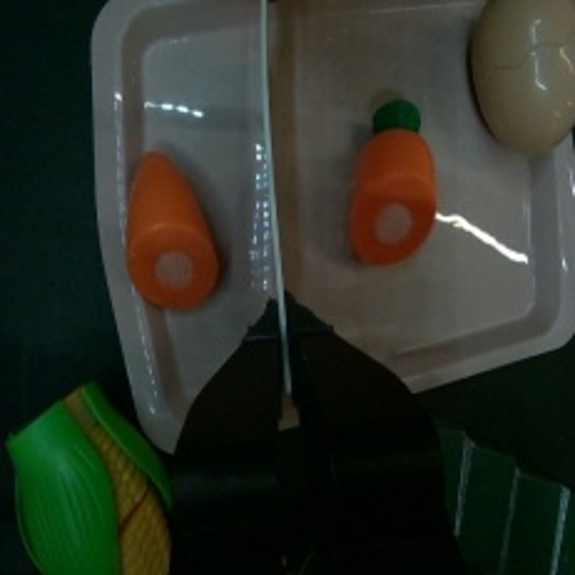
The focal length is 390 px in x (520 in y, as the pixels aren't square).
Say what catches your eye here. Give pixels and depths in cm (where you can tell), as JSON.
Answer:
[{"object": "egg", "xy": [528, 56], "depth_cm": 16.4}, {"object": "pale pink tray", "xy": [469, 309], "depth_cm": 19.7}, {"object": "knife", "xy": [270, 135]}]

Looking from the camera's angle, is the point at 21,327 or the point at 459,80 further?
the point at 459,80

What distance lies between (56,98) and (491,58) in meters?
0.190

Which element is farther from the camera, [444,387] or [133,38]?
[444,387]

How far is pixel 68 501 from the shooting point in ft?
0.415

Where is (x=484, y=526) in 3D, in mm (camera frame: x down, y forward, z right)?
(71, 157, 78)

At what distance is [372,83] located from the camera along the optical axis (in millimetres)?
184

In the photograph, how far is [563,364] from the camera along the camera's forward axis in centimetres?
20.8

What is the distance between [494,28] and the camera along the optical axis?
0.170 m

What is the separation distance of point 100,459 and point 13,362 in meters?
0.061

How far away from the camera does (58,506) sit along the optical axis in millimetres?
126

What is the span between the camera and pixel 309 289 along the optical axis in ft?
0.596

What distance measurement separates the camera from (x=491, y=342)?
0.195 meters

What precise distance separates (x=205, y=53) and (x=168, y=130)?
0.101 feet

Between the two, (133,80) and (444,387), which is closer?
(133,80)

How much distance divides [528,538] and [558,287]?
92 millimetres

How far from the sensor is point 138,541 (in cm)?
13.7

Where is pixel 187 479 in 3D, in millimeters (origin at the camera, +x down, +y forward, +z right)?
(26, 71, -18)
